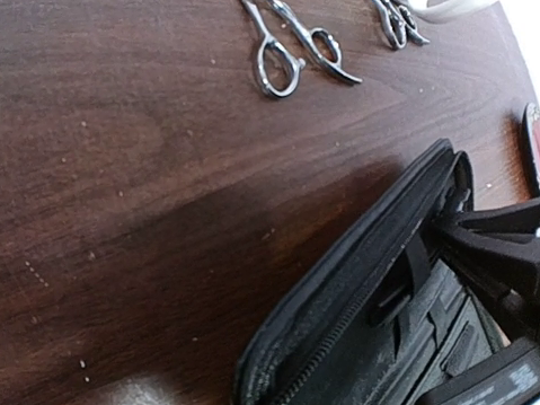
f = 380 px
- Assess if the point at (336, 191) is at a larger distance from the camera than the point at (495, 301).
- yes
- What's the spatial distance between the point at (123, 1) and the point at (302, 86)? A rough figure will do. Reply in plain English.
- My estimate is 10 centimetres.
- From the camera, how far is the point at (302, 86)? A rough figure will do. Reply in plain English.
- Looks like 19 centimetres.
